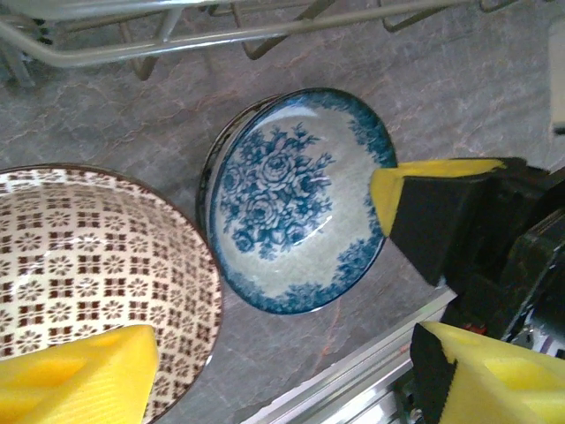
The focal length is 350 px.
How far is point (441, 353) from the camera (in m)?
0.08
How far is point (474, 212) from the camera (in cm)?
15.1
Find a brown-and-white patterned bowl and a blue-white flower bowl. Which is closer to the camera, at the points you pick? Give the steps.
Brown-and-white patterned bowl: pixel (101, 256), depth ≈ 17.6 cm
Blue-white flower bowl: pixel (295, 236), depth ≈ 22.2 cm
Compare the depths: 17.6 < 22.2
Closer: brown-and-white patterned bowl
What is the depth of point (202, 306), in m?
0.16
